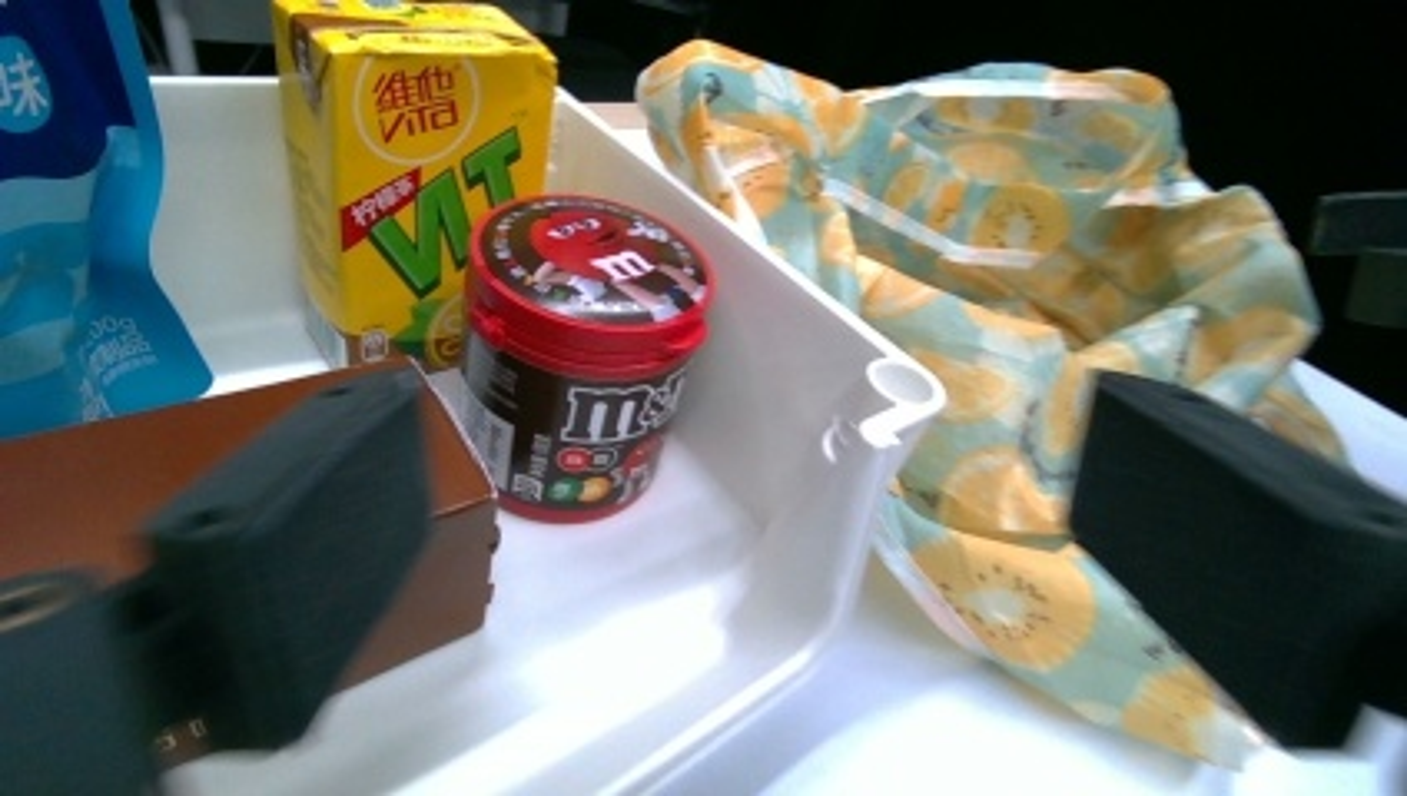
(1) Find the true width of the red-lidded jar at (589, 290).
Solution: Roughly 5.7 centimeters.
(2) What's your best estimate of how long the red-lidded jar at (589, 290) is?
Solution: Roughly 9.2 centimeters.
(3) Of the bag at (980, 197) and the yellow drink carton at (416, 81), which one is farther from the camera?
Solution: The bag.
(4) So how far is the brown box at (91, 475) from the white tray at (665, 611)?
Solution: Roughly 13.1 centimeters.
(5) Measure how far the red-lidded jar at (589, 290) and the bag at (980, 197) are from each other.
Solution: Roughly 22.7 centimeters.
